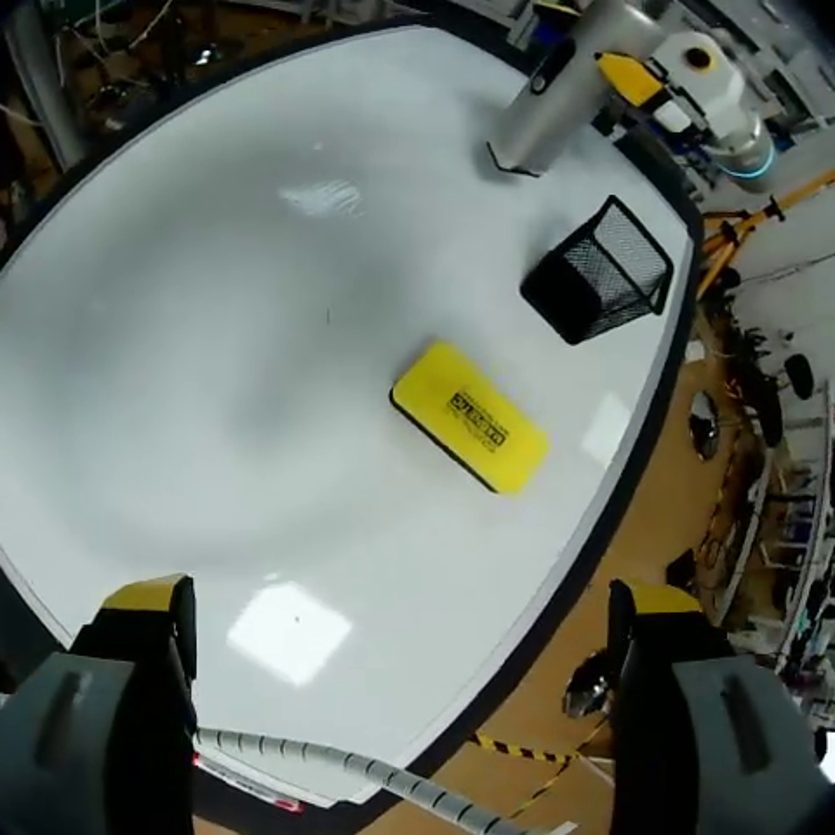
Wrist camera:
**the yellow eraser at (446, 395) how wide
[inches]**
Around 2.1 inches.

